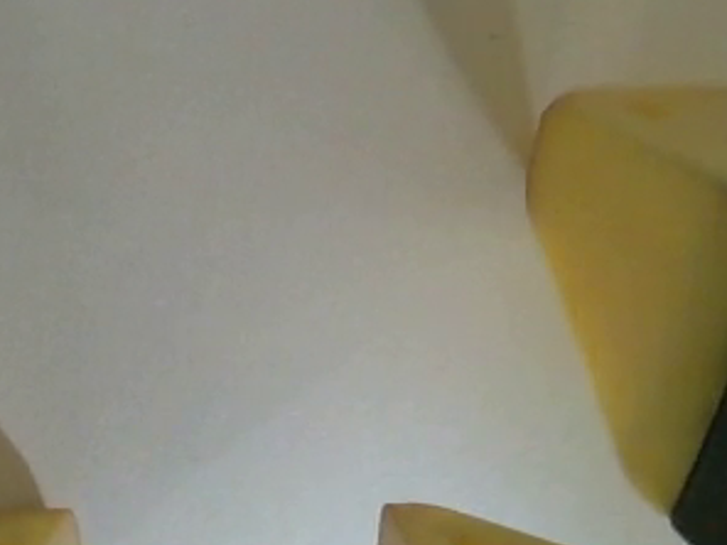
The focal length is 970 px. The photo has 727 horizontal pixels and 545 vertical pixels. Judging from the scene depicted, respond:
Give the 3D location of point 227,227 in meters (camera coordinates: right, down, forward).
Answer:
(-0.013, -0.004, 0.094)

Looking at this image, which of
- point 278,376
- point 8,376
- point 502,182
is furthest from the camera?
point 502,182

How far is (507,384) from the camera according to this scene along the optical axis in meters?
0.14

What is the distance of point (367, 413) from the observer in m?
0.12

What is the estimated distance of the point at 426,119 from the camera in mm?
112

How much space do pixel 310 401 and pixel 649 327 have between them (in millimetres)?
37

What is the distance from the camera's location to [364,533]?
0.12m

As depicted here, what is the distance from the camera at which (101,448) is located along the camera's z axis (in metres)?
0.09

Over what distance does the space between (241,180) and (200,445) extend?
0.03 metres

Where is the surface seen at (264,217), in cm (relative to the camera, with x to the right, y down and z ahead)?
(-1.0, -0.6, 9.7)

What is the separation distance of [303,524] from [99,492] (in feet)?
0.09

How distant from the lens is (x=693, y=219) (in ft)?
0.27

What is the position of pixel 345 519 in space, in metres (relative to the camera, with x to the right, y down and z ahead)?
(-0.003, 0.029, 0.116)

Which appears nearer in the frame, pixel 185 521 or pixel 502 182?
pixel 185 521

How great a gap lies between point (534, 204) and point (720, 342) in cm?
4.8

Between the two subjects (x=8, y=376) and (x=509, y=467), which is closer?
(x=8, y=376)

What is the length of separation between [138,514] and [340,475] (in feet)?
0.09

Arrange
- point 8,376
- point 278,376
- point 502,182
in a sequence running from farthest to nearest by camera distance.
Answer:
point 502,182 > point 278,376 > point 8,376

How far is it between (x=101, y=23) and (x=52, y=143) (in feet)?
0.04

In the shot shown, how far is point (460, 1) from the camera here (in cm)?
11.2

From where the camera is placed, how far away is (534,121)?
12.7cm

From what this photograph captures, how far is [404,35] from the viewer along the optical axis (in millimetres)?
106

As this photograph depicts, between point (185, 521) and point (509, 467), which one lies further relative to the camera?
point (509, 467)
